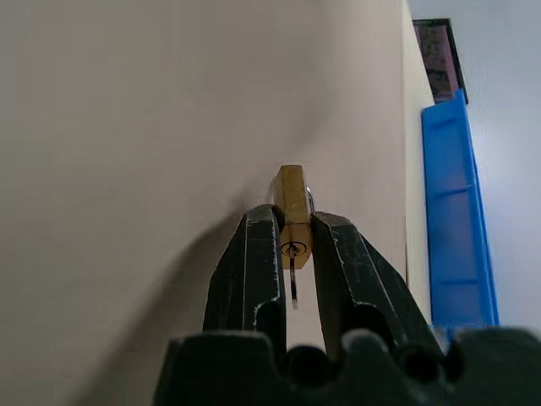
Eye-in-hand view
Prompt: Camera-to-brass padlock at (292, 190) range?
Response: 109 mm

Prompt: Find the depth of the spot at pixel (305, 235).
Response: 101 mm

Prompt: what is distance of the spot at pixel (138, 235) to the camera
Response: 83 mm

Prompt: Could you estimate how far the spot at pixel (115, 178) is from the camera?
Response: 80 mm

